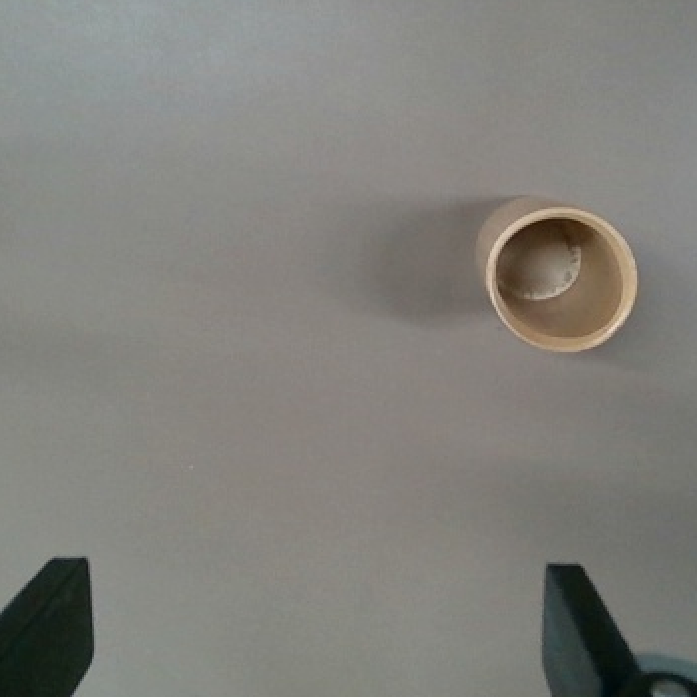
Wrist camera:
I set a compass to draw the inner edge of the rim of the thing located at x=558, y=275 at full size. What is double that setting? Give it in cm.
7.5 centimetres

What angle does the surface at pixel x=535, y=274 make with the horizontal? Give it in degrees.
3°

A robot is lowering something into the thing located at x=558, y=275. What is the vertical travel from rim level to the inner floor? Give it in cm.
11.8 centimetres

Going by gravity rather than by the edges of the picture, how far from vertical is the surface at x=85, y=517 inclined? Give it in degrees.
90°

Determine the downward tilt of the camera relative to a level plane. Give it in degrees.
74°

